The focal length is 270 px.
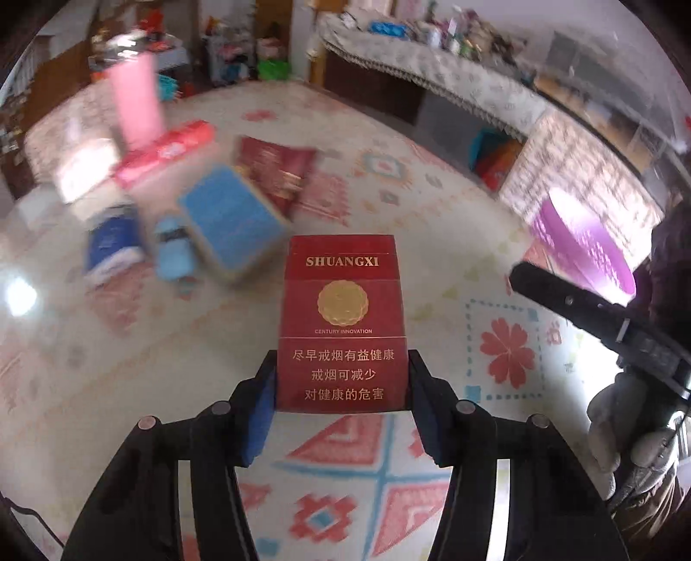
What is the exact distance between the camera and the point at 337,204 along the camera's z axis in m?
0.223

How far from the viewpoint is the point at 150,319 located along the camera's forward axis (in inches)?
5.72

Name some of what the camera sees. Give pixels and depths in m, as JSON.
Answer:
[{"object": "red cigarette pack", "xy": [343, 324], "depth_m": 0.116}]

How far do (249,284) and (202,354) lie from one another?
0.057 m

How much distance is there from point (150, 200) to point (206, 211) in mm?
122

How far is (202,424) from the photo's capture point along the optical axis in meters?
0.066

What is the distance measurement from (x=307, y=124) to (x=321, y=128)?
0.91 inches

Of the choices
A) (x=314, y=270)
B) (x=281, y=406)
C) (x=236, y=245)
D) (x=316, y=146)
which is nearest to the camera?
(x=281, y=406)

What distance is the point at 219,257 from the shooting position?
0.498 feet

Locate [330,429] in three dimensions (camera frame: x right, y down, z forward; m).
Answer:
(-0.007, 0.076, 0.128)

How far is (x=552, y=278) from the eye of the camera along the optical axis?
0.358ft

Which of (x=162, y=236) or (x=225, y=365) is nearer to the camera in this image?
(x=225, y=365)

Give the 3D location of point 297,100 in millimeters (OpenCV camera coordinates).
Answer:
(-81, -325, 374)

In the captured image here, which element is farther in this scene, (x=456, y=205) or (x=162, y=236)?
(x=456, y=205)

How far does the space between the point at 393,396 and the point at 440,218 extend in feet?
0.603

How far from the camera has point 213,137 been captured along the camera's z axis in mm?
279

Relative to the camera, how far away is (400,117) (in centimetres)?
143.2

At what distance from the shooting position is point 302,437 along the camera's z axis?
124 mm
